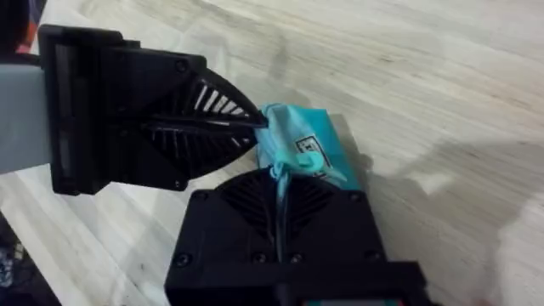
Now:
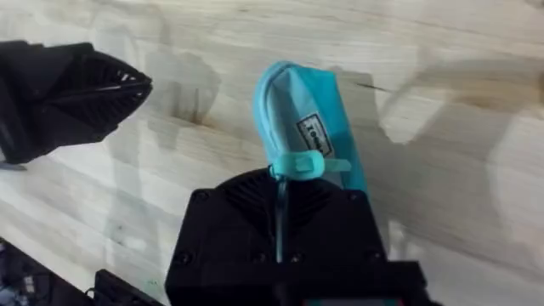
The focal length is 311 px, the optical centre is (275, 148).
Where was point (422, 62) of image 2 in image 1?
out of view
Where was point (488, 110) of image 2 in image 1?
out of view
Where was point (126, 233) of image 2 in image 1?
[146, 276]
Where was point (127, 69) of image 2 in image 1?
[244, 102]
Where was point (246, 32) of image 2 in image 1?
[381, 87]
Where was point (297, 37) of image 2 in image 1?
[457, 114]
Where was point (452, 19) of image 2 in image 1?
out of view
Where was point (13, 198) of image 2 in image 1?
[35, 186]
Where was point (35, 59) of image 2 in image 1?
[130, 64]
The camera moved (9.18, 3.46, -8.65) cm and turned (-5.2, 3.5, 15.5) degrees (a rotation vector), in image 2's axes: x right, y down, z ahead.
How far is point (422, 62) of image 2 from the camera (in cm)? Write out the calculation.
Same point in image 1: out of view, so can't triangulate
Depth by eye ~ 29.2 cm
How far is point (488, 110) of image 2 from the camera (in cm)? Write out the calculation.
Same point in image 1: out of view, so can't triangulate
Depth by eye ~ 27.4 cm
